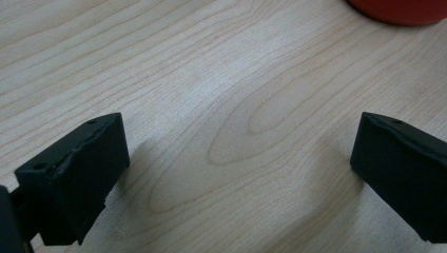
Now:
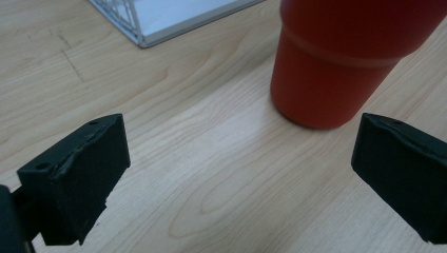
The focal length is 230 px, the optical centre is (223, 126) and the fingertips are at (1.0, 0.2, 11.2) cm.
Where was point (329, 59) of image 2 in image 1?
out of view
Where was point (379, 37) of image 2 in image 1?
out of view
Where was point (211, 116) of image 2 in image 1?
[252, 8]
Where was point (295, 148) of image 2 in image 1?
[373, 51]
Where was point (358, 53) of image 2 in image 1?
out of view
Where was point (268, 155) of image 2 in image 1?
[335, 60]
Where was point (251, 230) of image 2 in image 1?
[320, 154]
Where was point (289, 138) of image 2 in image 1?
[364, 39]
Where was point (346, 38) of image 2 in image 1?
out of view
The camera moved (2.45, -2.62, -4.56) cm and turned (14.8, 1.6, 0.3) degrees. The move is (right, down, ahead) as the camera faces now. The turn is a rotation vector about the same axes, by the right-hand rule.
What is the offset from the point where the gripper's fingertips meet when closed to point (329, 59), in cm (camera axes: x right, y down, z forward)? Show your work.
In image 1: out of view, so can't triangulate
Depth by eye ≈ 14.2 cm
Right of the camera = (x - centre x) × depth / focal length = (329 - 223) × 14.2 / 230 = 6.5 cm
Down from the camera = (y - centre y) × depth / focal length = (59 - 126) × 14.2 / 230 = -4.1 cm
Offset = (right, down, depth) - fingertips = (6.5, -4.1, 14.2) - (1.0, 0.2, 11.2) = (5.5, -4.3, 3.0) cm
Between the fingers? no
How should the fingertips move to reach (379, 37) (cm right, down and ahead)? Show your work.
In image 1: out of view, so can't triangulate
Depth by eye ≈ 12.3 cm
Right of the camera = (x - centre x) × depth / focal length = (379 - 223) × 12.3 / 230 = 8.3 cm
Down from the camera = (y - centre y) × depth / focal length = (37 - 126) × 12.3 / 230 = -4.8 cm
Offset = (right, down, depth) - fingertips = (8.3, -4.8, 12.3) - (1.0, 0.2, 11.2) = (7.3, -5.0, 1.1) cm
Between the fingers? no
